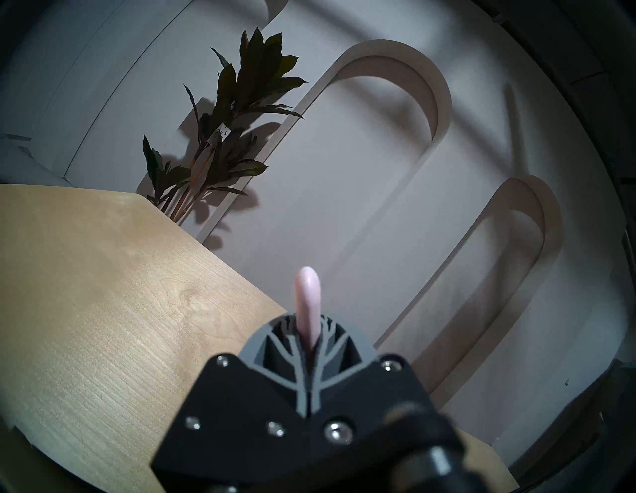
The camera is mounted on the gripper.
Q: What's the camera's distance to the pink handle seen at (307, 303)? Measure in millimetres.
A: about 100 millimetres
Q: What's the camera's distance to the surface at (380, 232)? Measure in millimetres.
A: about 1630 millimetres
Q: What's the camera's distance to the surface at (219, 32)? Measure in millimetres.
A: about 1502 millimetres
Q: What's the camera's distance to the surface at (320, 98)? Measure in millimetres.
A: about 1646 millimetres
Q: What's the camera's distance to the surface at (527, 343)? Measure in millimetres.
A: about 1765 millimetres
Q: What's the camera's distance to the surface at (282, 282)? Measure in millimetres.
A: about 1796 millimetres
